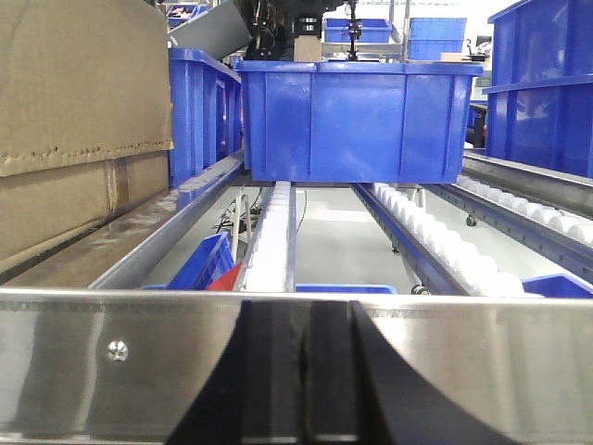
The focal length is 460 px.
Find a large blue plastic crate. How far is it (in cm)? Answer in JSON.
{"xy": [357, 115], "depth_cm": 66.9}
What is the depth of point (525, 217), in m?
0.523
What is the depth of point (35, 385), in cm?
19.4
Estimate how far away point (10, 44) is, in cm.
26.0
